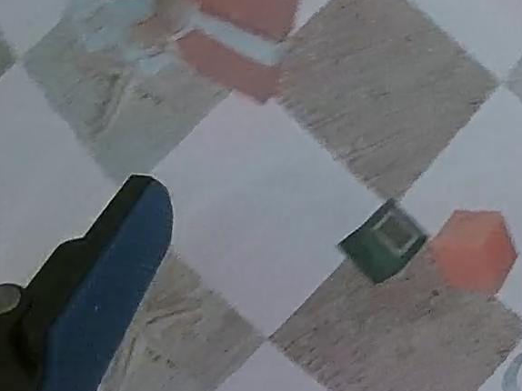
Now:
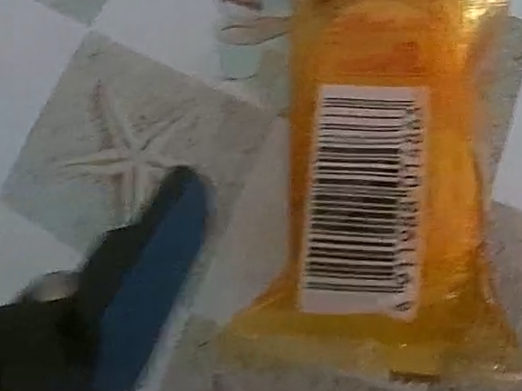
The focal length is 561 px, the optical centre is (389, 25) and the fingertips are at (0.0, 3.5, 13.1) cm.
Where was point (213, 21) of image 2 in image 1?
out of view
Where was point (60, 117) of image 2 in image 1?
out of view
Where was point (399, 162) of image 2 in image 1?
out of view
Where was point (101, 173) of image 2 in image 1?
out of view
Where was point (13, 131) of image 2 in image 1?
[519, 34]
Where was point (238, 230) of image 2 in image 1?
out of view
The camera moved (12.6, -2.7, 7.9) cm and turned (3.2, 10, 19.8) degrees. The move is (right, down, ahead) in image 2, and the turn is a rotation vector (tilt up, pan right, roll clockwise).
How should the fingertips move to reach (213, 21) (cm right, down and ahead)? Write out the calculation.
Match in image 1: out of view, so can't triangulate
Depth ≈ 16.6 cm
Right of the camera ≈ -5.4 cm
Down from the camera ≈ -0.1 cm
From the fingertips = (right, down, depth) - fingertips = (-5.4, -0.1, 16.6) - (0.0, 3.5, 13.1) = (-5.4, -3.6, 3.5) cm
Between the fingers? no
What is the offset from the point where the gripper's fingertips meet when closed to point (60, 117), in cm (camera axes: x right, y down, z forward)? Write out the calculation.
Match in image 1: out of view, so can't triangulate
Depth ≈ 14.3 cm
Right of the camera ≈ -9.7 cm
Down from the camera ≈ 2.7 cm
From the fingertips = (right, down, depth) - fingertips = (-9.7, 2.7, 14.3) - (0.0, 3.5, 13.1) = (-9.7, -0.8, 1.2) cm
Between the fingers? no
